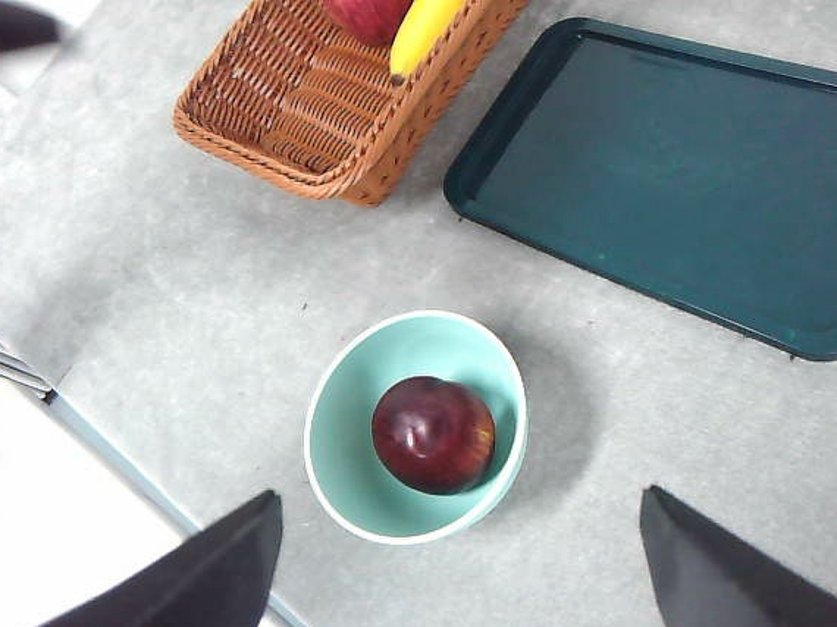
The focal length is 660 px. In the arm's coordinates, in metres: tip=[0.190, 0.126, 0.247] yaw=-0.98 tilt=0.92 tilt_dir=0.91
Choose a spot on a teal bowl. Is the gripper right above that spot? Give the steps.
Teal bowl: at (341, 455)
Spot straight below the gripper: (642, 624)
Offset right in the image ≈ -0.143 m
Offset up in the image ≈ 0.084 m
Image right, in the arm's axes = (cos(yaw), sin(yaw)) = (cos(-0.98), sin(-0.98)) = (0.557, -0.830)
Image up, in the arm's axes = (-sin(yaw), cos(yaw)) = (0.830, 0.557)
Move = offset right × image right + offset up × image up = -0.143 × (0.557, -0.830) + 0.084 × (0.830, 0.557) = (-0.010, 0.165) m
New position = tip + move = (0.190, 0.126) + (-0.010, 0.165) = (0.180, 0.291) m
Length of the move = √((-0.010)² + 0.165²) = 0.165 m
Lined up (within 0.02 m)? 0.165 ≥ 0.02, so no
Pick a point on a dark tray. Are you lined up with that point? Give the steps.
Dark tray: at (698, 193)
Spot straight below the gripper: (642, 624)
Offset right in the image ≈ 0.060 m
Offset up in the image ≈ 0.226 m
Image right, in the arm's axes = (cos(yaw), sin(yaw)) = (cos(-0.98), sin(-0.98)) = (0.557, -0.830)
Image up, in the arm's axes = (-sin(yaw), cos(yaw)) = (0.830, 0.557)
Move = offset right × image right + offset up × image up = 0.060 × (0.557, -0.830) + 0.226 × (0.830, 0.557) = (0.221, 0.076) m
New position = tip + move = (0.190, 0.126) + (0.221, 0.076) = (0.411, 0.202) m
Length of the move = √(0.221² + 0.076²) = 0.234 m
Lined up (within 0.02 m)? 0.234 ≥ 0.02, so no
